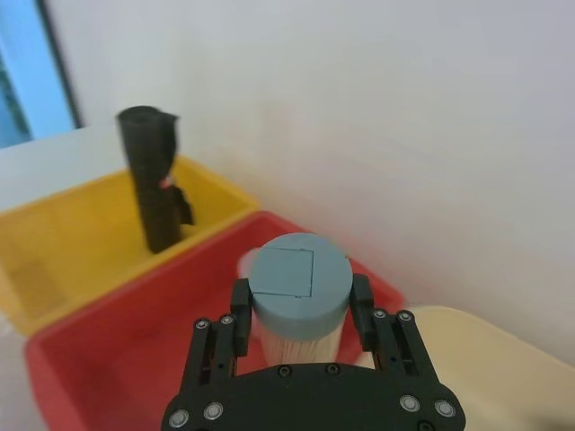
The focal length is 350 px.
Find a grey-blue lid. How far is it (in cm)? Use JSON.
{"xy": [300, 276], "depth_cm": 16.5}
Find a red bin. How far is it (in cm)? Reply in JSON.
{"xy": [106, 365], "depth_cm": 29.8}
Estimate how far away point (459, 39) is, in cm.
23.2
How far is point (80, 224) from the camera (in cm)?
40.9
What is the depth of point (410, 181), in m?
0.308
